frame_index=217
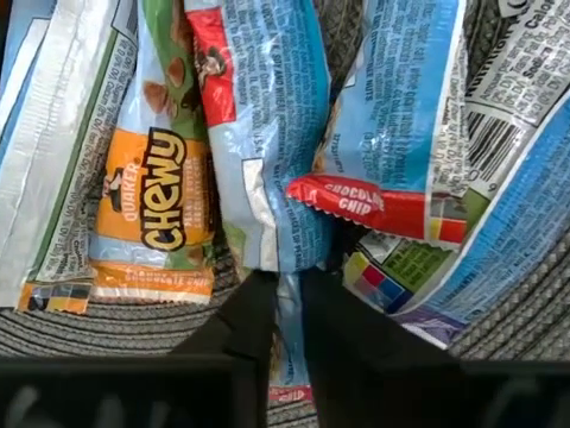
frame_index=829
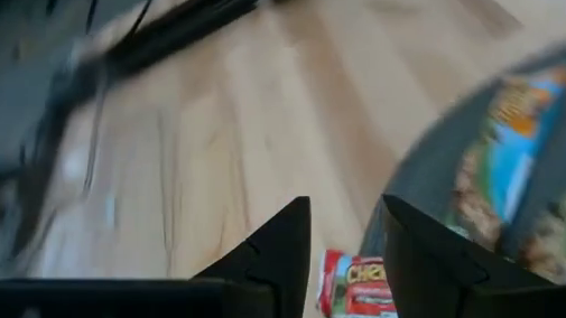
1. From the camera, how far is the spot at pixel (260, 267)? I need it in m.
0.065 metres
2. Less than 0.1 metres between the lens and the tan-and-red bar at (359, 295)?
no
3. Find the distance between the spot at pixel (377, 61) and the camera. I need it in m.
0.292 metres
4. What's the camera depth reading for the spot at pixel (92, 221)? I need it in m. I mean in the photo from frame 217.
0.104 metres
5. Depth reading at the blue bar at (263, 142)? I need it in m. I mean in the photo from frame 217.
0.092 metres
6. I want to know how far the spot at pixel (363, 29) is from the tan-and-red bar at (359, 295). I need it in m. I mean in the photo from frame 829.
0.228 metres
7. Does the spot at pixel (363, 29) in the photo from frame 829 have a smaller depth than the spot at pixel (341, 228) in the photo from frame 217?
no
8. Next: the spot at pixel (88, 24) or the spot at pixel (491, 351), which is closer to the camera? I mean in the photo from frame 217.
the spot at pixel (88, 24)
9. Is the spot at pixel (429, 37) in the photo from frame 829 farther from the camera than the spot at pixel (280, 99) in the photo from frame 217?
yes
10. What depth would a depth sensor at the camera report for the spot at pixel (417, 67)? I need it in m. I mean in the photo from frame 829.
0.269 metres
